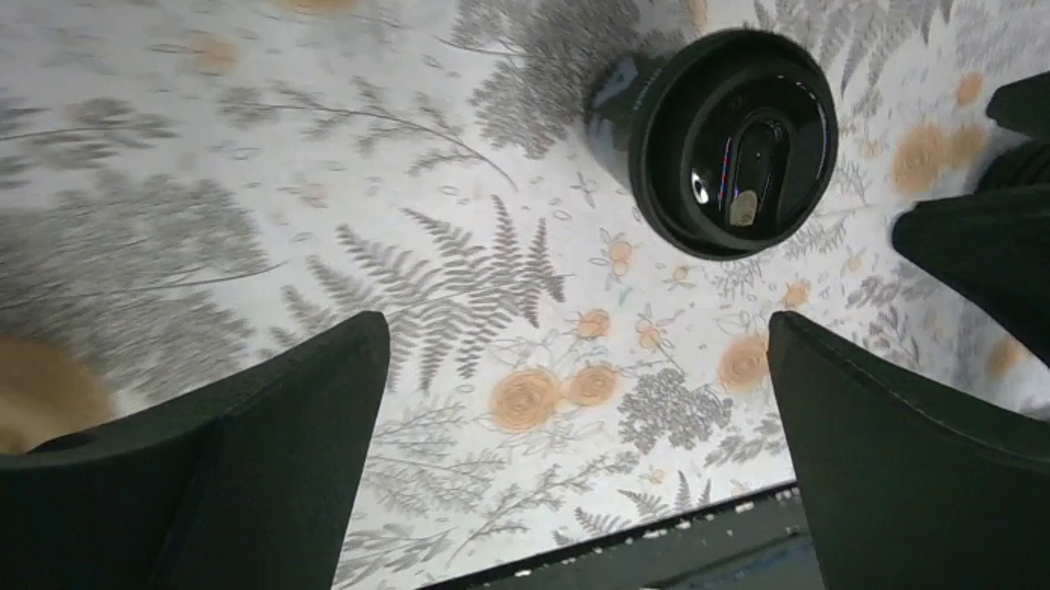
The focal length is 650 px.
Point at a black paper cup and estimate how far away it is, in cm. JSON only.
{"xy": [709, 115], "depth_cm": 22.5}
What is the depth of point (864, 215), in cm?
41.6
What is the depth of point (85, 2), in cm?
23.4
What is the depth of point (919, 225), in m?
0.18
